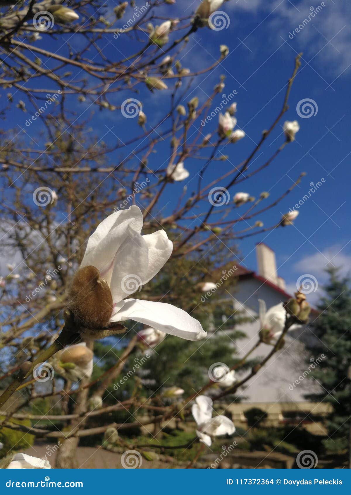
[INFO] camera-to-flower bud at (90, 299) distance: 276 millimeters
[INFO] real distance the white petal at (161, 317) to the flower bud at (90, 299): 41 millimeters
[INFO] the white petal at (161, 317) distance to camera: 271 millimeters
